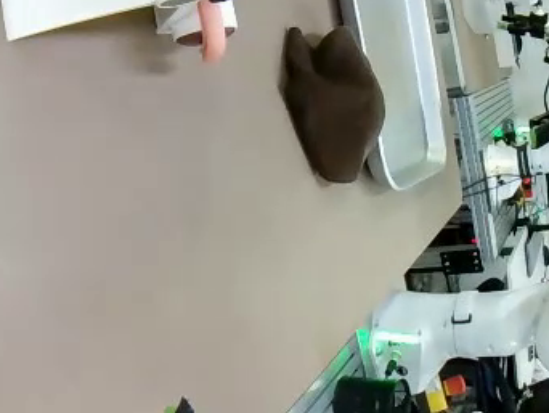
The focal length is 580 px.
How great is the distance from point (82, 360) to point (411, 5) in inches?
29.79

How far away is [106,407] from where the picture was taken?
0.33 meters

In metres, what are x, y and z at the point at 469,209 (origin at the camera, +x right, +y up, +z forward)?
(0.697, -0.009, 2.006)

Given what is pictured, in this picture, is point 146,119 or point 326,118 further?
point 326,118

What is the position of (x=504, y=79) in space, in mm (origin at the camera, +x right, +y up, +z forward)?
(1068, 600, 2531)

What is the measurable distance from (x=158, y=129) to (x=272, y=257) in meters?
0.16

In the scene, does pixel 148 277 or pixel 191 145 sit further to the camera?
pixel 191 145

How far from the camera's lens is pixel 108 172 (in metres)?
0.35

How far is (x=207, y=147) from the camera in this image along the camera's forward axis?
436 millimetres

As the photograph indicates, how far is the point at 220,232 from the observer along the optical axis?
1.439 ft

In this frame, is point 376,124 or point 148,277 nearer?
point 148,277

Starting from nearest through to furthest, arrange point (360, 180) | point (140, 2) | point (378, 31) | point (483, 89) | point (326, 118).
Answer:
point (140, 2), point (326, 118), point (360, 180), point (378, 31), point (483, 89)

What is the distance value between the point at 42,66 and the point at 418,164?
0.62 metres

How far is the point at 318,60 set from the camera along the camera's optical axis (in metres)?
0.56

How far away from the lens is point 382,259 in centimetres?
69.5

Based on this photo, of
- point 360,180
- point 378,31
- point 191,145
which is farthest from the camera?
point 378,31

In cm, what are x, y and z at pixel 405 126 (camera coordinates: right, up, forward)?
(18.5, 11.5, 80.8)

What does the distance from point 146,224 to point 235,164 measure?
110 mm

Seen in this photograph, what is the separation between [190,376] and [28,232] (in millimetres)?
161

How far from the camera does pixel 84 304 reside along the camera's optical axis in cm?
32.5

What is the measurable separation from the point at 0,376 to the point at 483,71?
2213 millimetres

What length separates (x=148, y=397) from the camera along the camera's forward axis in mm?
360

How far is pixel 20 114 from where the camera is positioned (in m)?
0.30
